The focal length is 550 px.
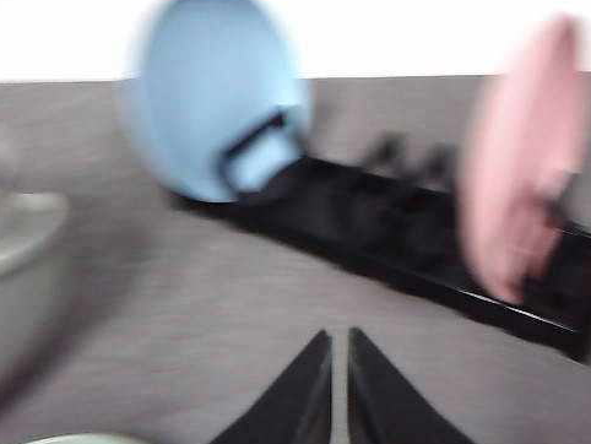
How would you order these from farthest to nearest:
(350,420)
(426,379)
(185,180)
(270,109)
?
1. (270,109)
2. (185,180)
3. (426,379)
4. (350,420)

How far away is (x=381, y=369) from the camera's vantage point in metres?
0.104

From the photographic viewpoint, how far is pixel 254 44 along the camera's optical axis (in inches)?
21.99

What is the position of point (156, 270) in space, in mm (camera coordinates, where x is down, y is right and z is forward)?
(42, -119, 489)

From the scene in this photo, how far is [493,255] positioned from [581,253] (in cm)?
13.1

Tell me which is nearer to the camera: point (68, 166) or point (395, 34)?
point (68, 166)

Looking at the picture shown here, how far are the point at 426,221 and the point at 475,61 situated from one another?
346 millimetres

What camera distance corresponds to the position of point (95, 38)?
0.795 m

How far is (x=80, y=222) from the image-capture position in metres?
0.558

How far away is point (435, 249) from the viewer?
1.472ft

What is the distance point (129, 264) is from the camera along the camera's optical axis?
1.643 feet

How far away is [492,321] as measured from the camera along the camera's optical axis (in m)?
0.395

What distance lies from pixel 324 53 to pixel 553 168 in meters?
0.403

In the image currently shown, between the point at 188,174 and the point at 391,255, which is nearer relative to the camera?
the point at 391,255

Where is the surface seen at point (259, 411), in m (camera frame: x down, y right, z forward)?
(0.030, -0.006, 0.089)

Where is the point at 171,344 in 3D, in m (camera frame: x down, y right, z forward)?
(0.091, -0.092, 0.424)

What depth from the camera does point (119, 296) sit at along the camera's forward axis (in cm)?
47.0

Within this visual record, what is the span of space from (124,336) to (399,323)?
0.683 feet

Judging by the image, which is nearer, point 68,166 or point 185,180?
point 185,180

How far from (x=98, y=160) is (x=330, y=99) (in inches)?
11.17

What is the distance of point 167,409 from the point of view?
14.97 inches

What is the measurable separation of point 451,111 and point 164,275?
0.381 meters

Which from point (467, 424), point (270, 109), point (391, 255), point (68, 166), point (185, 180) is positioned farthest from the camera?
point (68, 166)
